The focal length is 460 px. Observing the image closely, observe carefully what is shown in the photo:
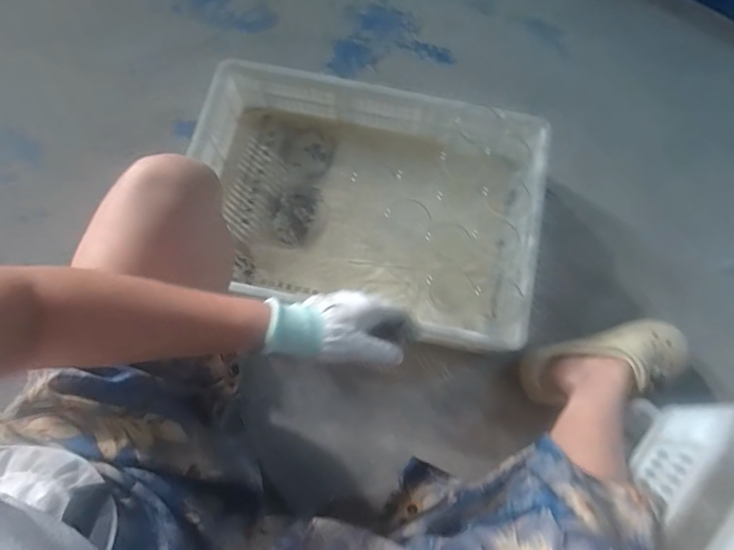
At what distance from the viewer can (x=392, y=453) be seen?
769 mm

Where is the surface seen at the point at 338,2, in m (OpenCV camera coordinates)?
(-0.064, -0.607, 1.025)

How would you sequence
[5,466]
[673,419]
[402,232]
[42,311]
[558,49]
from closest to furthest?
1. [42,311]
2. [5,466]
3. [673,419]
4. [402,232]
5. [558,49]

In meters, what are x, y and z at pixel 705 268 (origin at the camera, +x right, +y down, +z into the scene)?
(0.631, -0.013, 0.857)

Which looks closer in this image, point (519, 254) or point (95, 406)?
point (95, 406)

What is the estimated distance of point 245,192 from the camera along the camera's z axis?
884 millimetres

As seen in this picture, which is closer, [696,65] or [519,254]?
[519,254]

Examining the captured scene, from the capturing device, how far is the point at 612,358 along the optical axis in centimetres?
71.4

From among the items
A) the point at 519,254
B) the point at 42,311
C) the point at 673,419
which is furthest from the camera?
the point at 519,254

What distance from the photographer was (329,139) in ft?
3.025

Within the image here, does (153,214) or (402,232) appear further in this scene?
(402,232)

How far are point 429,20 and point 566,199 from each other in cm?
51.2

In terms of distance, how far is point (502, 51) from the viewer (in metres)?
1.004

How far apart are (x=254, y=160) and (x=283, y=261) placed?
0.217 meters

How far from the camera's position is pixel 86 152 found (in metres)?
1.004

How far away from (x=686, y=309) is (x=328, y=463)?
2.324ft

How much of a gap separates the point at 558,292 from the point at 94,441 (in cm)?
77.6

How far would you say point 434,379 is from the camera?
0.796 metres

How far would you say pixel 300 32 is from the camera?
100.0cm

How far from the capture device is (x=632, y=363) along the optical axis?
70.0 cm

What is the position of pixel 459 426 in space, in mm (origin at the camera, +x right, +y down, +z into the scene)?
(155, 255, 773)

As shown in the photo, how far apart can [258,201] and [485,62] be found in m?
0.579

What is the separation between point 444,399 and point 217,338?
1.631 feet
